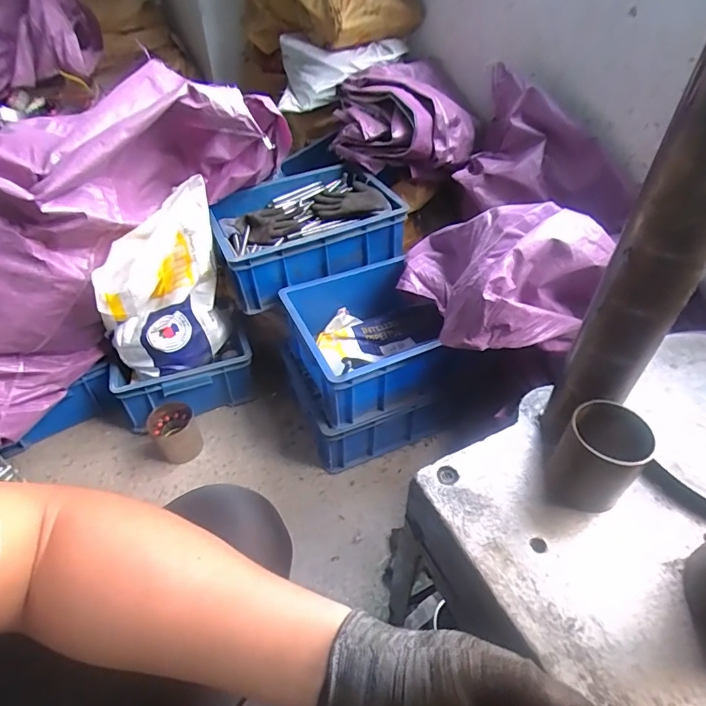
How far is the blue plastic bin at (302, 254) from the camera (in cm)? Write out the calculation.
Edges: (218, 260), (390, 190)
Physical span ≈ 43.0 cm
Span in the image = sqrt((390 - 218)^2 + (260 - 190)^2) = 186 px
Focal length ≈ 470 px
Depth = focal length * physical span / span in the image = 470 * 43.0 / 186 = 108.7 cm
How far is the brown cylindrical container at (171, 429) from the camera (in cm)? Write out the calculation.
Edges: (162, 405), (187, 463)
Physical span ≈ 13.6 cm
Span in the image = sqrt((187 - 162)^2 + (463 - 405)^2) = 63 px
Depth = focal length * physical span / span in the image = 470 * 13.6 / 63 = 101.5 cm
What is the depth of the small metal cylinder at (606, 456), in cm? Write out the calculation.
Edges: (623, 405), (567, 508)
Physical span ≈ 11.1 cm
Span in the image = sqrt((623 - 567)^2 + (508 - 405)^2) = 117 px
Depth = focal length * physical span / span in the image = 470 * 11.1 / 117 = 44.6 cm
